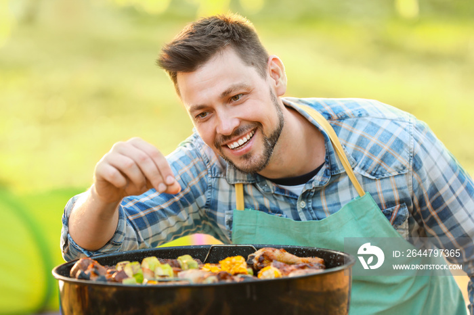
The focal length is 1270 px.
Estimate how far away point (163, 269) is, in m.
1.720
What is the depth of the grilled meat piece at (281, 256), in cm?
176.0
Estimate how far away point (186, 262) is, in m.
1.765
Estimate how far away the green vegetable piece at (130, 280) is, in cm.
167.6
